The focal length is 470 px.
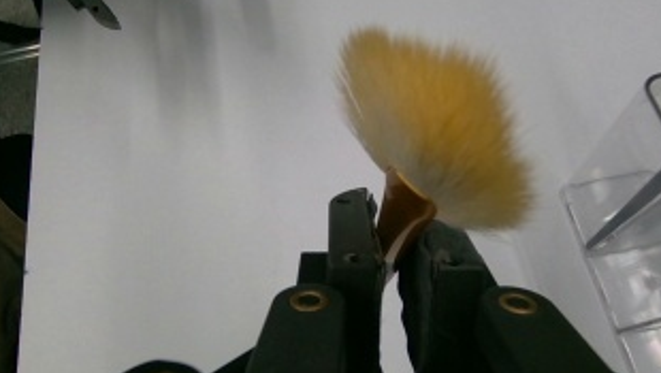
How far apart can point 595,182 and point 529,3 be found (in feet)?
0.533

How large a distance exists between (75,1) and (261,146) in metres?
0.131

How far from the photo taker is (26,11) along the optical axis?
1226mm

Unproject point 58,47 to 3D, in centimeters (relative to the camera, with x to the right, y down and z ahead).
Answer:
(-20.9, -10.7, 36.0)

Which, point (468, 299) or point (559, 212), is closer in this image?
point (468, 299)

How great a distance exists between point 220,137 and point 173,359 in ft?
0.460

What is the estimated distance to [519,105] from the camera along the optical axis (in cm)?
29.3

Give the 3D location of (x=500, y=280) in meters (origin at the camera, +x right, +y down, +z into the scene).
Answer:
(0.092, 0.051, 0.250)

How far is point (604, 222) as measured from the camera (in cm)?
22.6

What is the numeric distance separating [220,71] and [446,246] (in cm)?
28.7

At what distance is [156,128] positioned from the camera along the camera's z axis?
1.050ft

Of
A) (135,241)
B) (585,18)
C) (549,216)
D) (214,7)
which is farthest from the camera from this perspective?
(214,7)

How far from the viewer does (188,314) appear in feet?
0.866

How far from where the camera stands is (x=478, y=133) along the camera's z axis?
81 millimetres

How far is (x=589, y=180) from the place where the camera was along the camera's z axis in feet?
0.766

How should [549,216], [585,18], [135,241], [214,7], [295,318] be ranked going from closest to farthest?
[295,318] < [549,216] < [135,241] < [585,18] < [214,7]

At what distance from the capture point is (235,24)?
0.350 meters

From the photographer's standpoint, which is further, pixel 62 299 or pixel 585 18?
pixel 585 18

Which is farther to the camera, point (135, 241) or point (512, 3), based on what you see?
point (512, 3)

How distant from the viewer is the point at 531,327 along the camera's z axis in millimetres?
64

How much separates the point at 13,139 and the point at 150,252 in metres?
0.260

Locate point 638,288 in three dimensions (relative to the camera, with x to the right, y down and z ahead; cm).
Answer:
(16.0, 5.3, 23.5)

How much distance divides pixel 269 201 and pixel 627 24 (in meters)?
0.268
